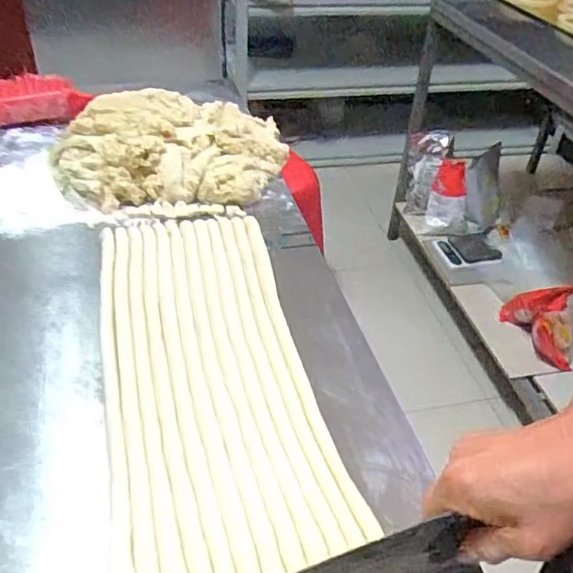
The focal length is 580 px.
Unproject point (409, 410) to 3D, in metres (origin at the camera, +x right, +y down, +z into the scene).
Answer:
(0.343, 0.346, 1.606)

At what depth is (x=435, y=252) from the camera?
1.788m

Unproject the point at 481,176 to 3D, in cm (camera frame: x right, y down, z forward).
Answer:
(60.9, -34.3, 179.6)

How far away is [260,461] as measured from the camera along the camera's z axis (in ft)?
1.515

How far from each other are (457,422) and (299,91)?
1525 millimetres

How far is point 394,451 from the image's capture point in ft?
1.565

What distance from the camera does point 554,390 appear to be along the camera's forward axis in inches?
54.49

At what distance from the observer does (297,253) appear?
2.255 feet

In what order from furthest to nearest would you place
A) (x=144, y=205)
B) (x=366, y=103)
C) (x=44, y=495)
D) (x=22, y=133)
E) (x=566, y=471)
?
1. (x=366, y=103)
2. (x=22, y=133)
3. (x=144, y=205)
4. (x=44, y=495)
5. (x=566, y=471)

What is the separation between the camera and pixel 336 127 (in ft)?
8.516

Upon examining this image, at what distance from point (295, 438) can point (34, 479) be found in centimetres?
20.7

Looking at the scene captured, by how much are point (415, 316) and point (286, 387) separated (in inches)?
62.77

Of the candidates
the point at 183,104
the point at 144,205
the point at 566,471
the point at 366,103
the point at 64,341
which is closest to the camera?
the point at 566,471

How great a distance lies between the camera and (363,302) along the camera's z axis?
7.050 ft

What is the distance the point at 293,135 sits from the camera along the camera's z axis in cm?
258.9

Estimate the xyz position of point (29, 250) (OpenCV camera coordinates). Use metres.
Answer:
(-0.305, -0.043, 0.685)

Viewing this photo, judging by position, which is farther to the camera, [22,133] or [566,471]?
[22,133]

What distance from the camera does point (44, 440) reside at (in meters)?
0.479

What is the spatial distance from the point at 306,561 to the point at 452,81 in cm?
246.9

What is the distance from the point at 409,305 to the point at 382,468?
5.527ft

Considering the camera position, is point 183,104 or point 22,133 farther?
point 22,133

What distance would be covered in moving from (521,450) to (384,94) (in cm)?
236.8

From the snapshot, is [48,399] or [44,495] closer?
[44,495]
